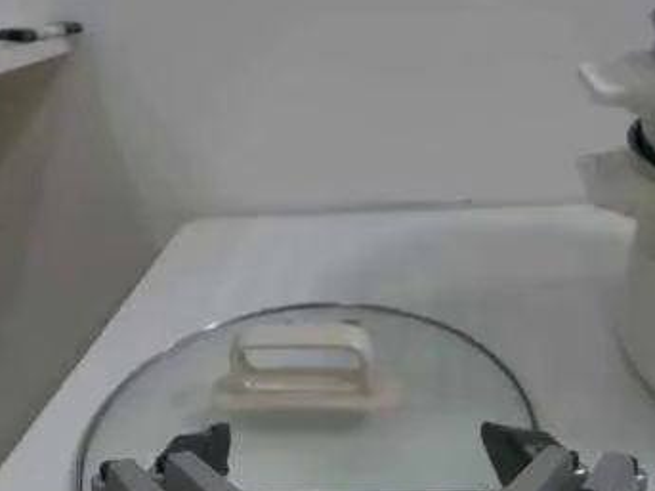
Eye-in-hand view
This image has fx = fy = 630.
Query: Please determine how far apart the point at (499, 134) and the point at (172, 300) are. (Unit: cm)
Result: It's about 37.4 centimeters.
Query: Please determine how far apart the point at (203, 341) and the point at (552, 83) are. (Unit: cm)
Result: It's about 42.8 centimeters.
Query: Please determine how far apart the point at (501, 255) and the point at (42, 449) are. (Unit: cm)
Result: It's about 41.8 centimeters.
